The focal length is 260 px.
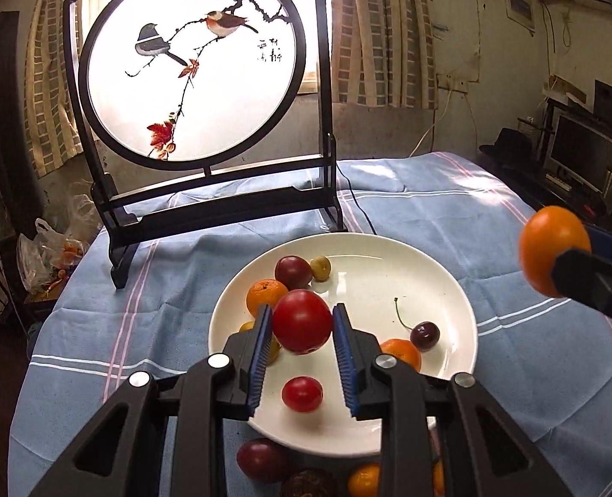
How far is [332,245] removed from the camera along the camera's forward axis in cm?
32.8

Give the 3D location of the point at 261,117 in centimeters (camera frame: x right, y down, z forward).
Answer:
(-5.8, -17.1, 31.1)

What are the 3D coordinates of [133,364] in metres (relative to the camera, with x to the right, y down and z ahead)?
(-0.183, 0.125, 0.218)

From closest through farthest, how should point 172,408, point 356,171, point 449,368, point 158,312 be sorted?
point 172,408, point 449,368, point 158,312, point 356,171

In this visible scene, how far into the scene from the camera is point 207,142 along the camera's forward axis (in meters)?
0.31

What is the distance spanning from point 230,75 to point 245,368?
1.069ft

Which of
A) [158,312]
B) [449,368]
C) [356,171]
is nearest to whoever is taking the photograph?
[449,368]

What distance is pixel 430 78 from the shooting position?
0.73 meters

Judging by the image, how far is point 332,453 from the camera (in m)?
0.14

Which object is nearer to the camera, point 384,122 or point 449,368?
point 449,368

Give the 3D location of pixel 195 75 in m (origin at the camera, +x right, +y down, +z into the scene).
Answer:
(-0.135, -0.212, 0.252)

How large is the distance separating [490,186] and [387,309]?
0.44 meters

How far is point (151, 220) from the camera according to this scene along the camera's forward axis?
1.154ft

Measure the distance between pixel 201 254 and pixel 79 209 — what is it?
33.48 inches

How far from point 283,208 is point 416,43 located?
84.4 centimetres

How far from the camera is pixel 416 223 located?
0.40 meters

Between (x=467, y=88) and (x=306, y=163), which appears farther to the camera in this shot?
(x=467, y=88)

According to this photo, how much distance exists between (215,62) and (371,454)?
1.363ft

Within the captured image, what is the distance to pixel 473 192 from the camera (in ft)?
1.55

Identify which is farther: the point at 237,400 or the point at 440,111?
the point at 440,111

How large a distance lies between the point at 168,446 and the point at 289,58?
441 mm

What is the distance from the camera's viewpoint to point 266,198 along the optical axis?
37.8 centimetres

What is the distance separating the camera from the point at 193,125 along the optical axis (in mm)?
289
